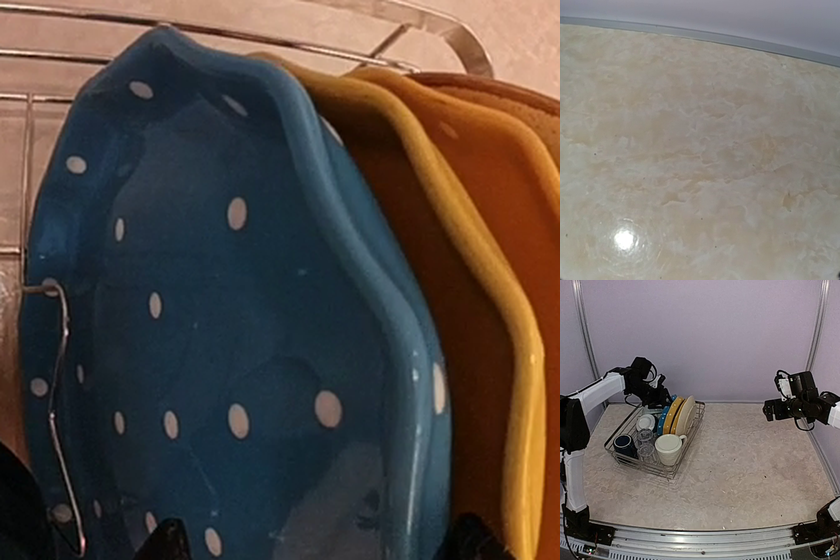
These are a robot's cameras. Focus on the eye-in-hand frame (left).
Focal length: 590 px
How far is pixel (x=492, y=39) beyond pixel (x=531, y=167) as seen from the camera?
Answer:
Looks like 24.4 centimetres.
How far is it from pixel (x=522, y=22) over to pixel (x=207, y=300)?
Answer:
Roughly 37.4 centimetres.
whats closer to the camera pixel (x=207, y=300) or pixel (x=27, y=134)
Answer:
Pixel (x=207, y=300) is the nearer one.
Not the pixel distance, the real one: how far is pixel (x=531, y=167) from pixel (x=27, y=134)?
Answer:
I'd say 20.8 centimetres.
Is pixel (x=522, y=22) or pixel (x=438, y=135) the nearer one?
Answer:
Pixel (x=438, y=135) sits closer.
